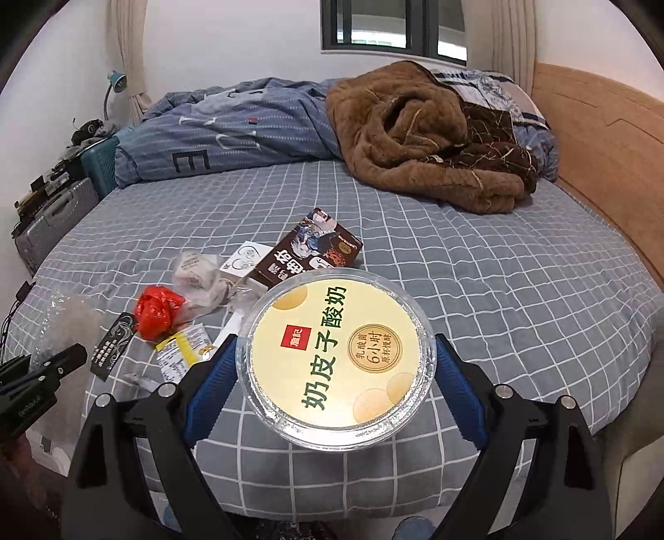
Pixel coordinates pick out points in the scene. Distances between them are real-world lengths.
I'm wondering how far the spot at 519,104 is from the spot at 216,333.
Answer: Roughly 129.6 cm
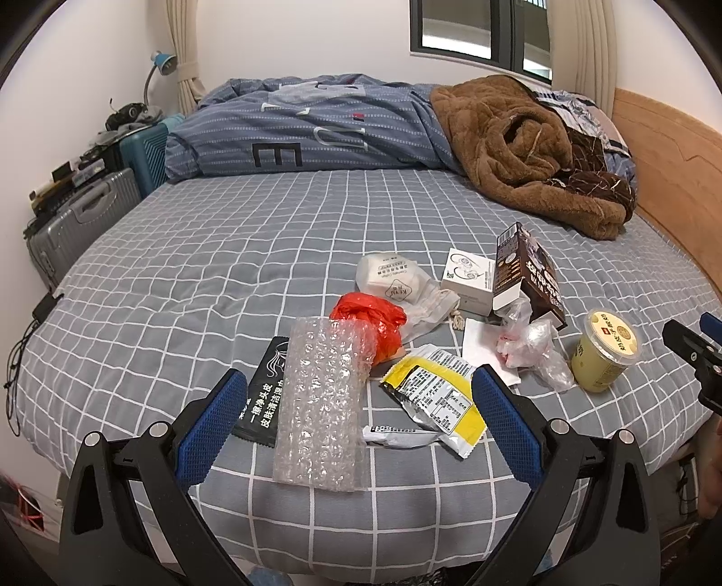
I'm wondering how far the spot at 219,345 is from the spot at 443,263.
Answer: Roughly 32.3 cm
